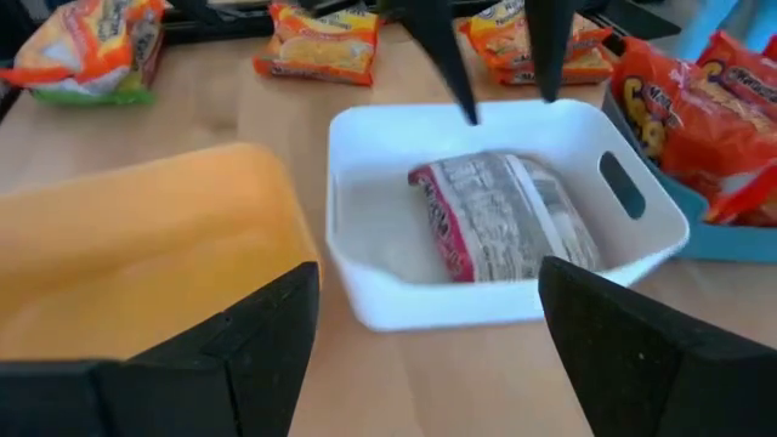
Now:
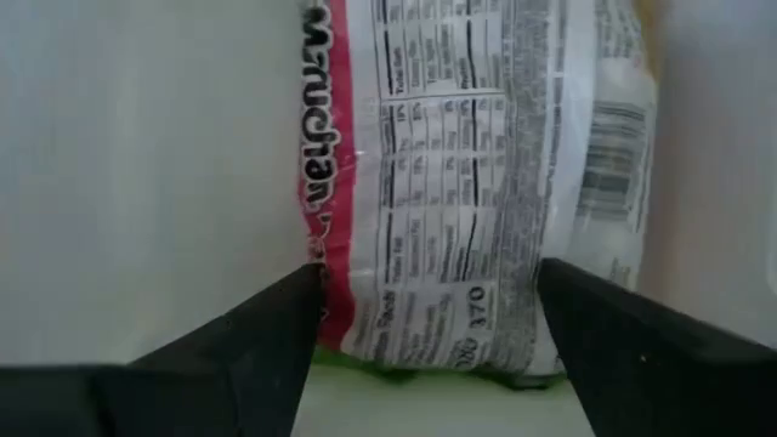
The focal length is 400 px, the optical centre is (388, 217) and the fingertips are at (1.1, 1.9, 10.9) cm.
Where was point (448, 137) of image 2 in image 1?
[486, 204]
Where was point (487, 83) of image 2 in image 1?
[493, 189]
